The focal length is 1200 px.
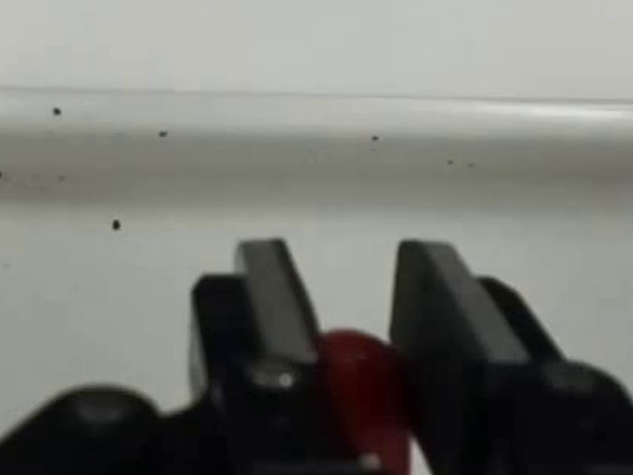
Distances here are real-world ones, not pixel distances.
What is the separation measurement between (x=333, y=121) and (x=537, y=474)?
18.8cm

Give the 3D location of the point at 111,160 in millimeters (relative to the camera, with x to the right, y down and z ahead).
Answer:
(-51, -19, 291)

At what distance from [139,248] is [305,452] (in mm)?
192

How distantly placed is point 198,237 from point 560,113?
0.326 feet

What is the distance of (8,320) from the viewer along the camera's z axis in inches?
11.27

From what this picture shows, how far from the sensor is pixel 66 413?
11.8 centimetres

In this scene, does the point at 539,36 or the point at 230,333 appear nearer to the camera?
the point at 230,333

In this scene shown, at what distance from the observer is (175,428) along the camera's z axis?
122 mm

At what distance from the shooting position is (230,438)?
118 mm

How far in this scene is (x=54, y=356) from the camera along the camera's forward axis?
0.944ft

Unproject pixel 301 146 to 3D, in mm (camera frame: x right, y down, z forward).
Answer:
(-4, -23, 301)

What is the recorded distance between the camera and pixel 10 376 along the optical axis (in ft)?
0.929

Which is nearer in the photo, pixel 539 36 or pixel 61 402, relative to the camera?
pixel 61 402

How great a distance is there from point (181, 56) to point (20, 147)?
0.066m

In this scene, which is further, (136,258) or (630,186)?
(630,186)

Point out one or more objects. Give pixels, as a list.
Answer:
- spoon [364,399]

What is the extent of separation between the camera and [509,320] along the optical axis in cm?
15.0

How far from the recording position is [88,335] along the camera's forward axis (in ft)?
0.958
